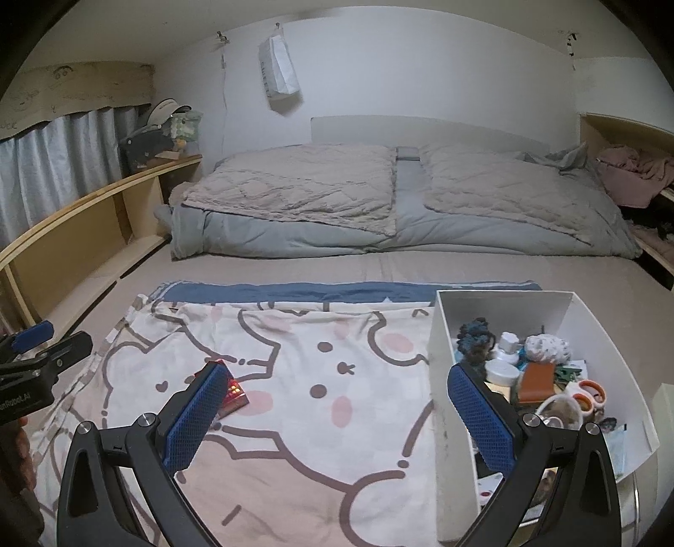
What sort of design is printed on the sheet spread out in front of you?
Cartoon animals with pink cheeks
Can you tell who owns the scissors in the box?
No, the photo can't show that
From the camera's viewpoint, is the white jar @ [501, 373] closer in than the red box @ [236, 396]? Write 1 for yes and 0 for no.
1
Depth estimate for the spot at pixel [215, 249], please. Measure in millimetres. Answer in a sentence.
The distance from the camera to the spot at pixel [215, 249] comes out to 736 mm.
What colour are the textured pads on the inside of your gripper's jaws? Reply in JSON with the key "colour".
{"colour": "blue"}
